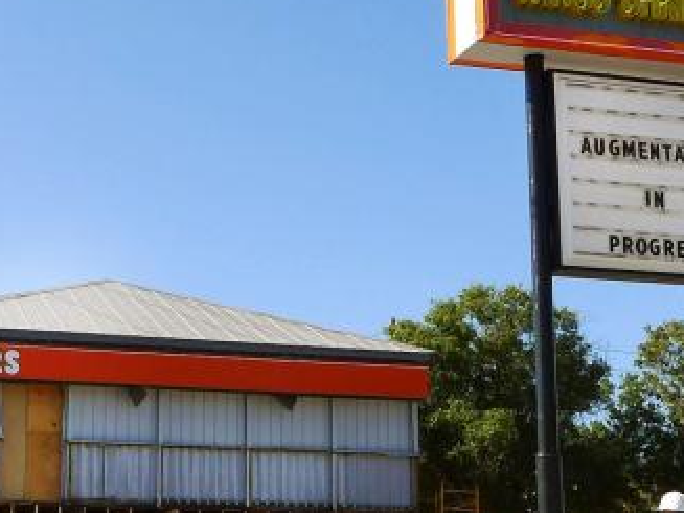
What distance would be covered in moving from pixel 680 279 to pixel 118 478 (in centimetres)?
2040

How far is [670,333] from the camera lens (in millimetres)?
50233

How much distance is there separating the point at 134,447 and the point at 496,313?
16868 millimetres

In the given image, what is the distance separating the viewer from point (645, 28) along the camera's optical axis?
11.2m

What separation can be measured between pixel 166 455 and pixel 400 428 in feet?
17.0

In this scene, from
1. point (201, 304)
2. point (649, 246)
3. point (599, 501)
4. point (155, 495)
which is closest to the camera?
point (649, 246)

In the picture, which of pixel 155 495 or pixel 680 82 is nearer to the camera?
pixel 680 82

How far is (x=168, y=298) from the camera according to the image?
35.9 metres

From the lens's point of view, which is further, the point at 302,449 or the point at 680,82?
the point at 302,449

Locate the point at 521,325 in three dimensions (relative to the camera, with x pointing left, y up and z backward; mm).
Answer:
(-5202, -2017, -44249)

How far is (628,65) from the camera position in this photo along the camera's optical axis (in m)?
11.3

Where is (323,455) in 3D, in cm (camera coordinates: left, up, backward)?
(41, -415, -3120)

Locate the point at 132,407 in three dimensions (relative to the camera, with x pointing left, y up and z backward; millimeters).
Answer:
(4248, -3064, -29941)

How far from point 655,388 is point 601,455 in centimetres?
549

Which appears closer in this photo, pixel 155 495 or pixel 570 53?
pixel 570 53

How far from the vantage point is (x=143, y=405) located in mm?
30071

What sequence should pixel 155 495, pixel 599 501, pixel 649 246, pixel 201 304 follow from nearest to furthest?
pixel 649 246, pixel 155 495, pixel 201 304, pixel 599 501

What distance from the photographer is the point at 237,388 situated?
98.8 feet

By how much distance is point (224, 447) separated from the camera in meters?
30.5

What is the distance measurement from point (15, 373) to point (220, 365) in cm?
418

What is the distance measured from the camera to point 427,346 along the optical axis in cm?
4328

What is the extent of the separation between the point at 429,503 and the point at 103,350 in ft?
50.6

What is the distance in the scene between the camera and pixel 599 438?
4469cm
